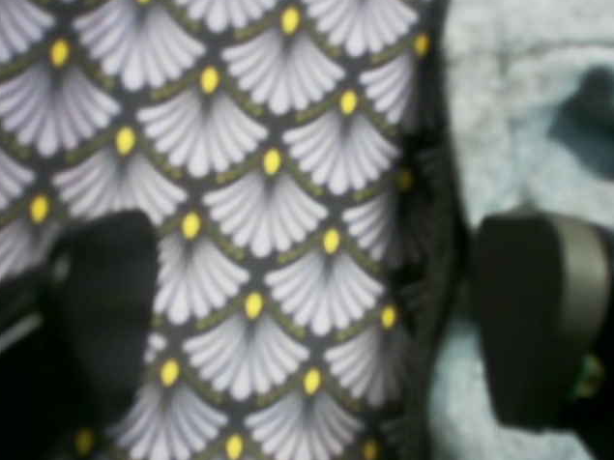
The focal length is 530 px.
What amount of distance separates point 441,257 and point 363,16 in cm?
7.0

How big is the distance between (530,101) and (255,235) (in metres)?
0.082

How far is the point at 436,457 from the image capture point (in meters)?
0.132

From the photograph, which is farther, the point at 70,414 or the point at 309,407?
the point at 309,407

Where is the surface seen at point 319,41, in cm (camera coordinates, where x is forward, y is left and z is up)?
(14.9, -0.4, 5.1)

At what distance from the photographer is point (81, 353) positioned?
0.071 metres

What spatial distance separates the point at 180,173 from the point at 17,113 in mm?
41

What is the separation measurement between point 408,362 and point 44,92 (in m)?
0.119

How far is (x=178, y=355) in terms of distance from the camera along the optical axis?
0.446ft

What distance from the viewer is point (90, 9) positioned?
140mm

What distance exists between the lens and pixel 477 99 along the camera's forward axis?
141 mm

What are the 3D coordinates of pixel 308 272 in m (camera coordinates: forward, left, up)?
(0.143, -0.001, -0.012)

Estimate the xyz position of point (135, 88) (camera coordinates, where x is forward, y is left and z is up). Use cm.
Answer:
(14.0, 4.4, 3.6)

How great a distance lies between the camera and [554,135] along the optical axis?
153 millimetres

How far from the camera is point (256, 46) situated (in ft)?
0.478

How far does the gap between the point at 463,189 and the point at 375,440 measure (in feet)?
0.240

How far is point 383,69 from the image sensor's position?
5.95 inches

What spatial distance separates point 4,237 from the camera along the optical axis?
0.132 meters

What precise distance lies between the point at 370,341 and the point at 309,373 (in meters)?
0.019

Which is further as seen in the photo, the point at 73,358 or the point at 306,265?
the point at 306,265
